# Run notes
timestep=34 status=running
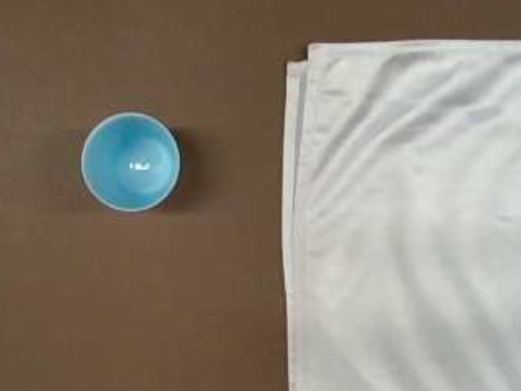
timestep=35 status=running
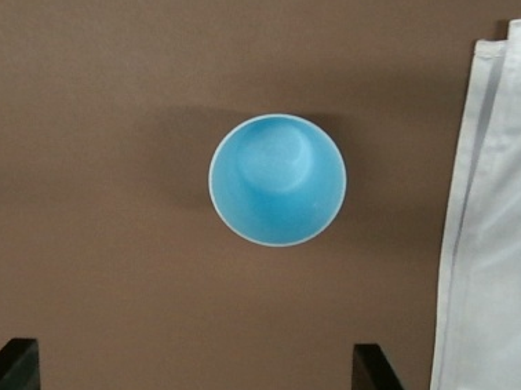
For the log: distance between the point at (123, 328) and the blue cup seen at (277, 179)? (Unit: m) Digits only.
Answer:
0.167
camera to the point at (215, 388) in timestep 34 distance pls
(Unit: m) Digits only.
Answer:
0.585
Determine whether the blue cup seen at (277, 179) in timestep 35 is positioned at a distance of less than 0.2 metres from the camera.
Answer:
No
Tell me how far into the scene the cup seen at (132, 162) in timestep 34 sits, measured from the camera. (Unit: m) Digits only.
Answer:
0.579
